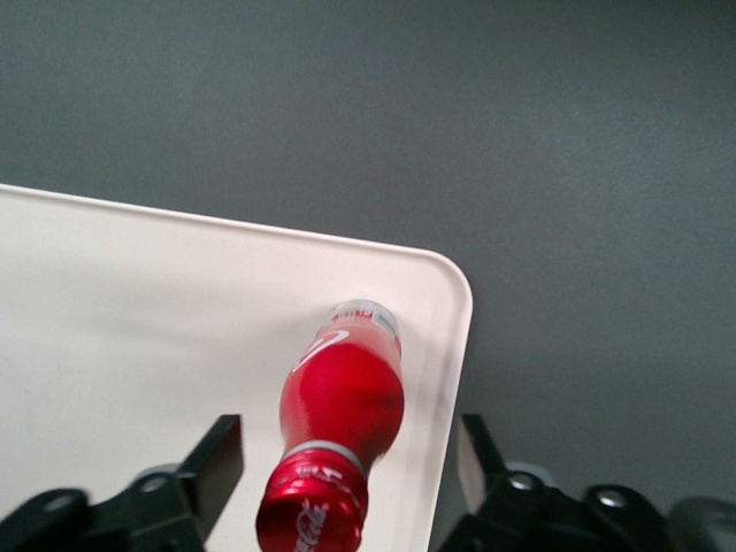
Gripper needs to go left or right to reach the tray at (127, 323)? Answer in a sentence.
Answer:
With respect to the fingers, the tray at (127, 323) is located on the left.
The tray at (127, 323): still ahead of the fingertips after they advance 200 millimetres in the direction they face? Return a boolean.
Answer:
False
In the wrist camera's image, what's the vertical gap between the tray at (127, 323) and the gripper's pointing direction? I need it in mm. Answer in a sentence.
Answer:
Measured in the wrist cam image, the tray at (127, 323)'s vertical distance from the end effector's aim line is 3 millimetres up.
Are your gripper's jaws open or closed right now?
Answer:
The jaws are open.
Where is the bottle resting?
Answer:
On the white tray
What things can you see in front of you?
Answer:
A red Coca-Cola bottle, a white tray, a grey surface and the black gripper jaws
